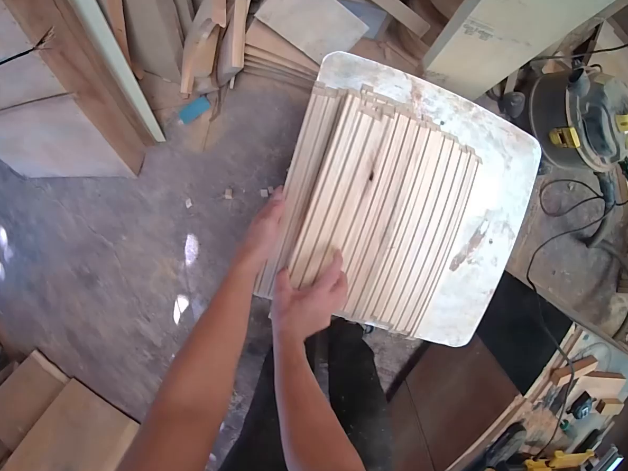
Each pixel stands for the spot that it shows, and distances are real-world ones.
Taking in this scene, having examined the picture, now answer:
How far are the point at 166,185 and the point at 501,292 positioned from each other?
1.13m

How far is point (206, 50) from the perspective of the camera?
731mm

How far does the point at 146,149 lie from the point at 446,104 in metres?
0.94

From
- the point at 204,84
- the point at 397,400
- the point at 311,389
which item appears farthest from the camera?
the point at 397,400

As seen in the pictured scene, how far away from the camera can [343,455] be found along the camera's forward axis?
31.9cm

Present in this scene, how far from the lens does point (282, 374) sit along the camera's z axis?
1.392 feet

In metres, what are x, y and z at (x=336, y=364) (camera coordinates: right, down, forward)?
(0.067, 0.356, 0.852)

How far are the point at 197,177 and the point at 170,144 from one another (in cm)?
15.7

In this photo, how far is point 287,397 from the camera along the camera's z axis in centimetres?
39.5

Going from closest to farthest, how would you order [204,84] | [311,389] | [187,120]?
[311,389] < [204,84] < [187,120]

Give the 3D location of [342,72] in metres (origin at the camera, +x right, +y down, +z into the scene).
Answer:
(0.059, -0.304, 0.551)

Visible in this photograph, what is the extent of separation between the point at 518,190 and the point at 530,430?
2.048 feet

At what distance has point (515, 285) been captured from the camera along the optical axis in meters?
0.77

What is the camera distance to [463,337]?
0.68 metres

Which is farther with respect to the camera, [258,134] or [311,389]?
[258,134]

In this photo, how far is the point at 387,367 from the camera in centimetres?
117.2

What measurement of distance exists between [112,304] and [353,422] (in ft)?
3.56

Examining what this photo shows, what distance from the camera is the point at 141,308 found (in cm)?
114.6

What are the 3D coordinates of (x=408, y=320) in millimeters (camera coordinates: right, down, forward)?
(201, 175, 646)

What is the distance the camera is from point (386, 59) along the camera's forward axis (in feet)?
3.03

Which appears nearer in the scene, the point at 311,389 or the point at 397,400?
the point at 311,389

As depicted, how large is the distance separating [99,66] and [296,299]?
0.77m
